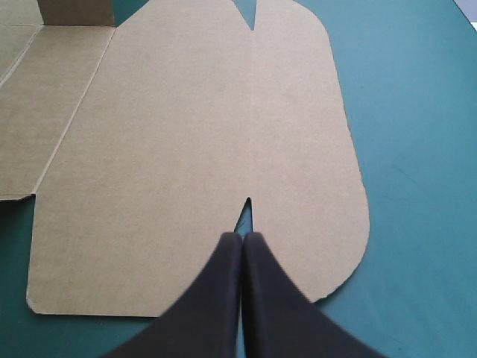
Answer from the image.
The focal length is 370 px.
### What is the distance between the camera and the small V-shaped notch at (248, 205)? A rough figure will do. Don't use digits.
Thirty-one centimetres

### Gripper aimed at the small V-shaped notch at (248, 205), within 4 centimetres?
No

